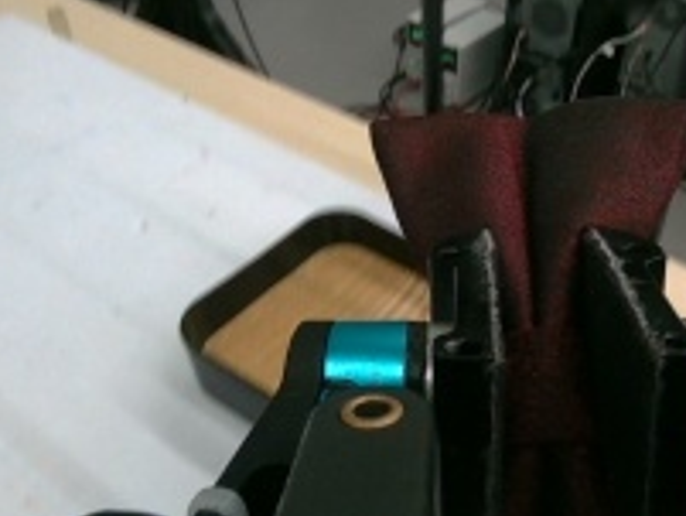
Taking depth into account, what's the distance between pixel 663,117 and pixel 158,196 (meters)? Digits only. 0.323
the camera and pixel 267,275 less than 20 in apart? yes
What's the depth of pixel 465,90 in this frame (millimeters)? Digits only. 1594
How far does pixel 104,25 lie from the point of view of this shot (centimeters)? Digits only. 60.0
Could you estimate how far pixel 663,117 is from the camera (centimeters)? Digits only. 11.9
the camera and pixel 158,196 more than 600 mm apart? no
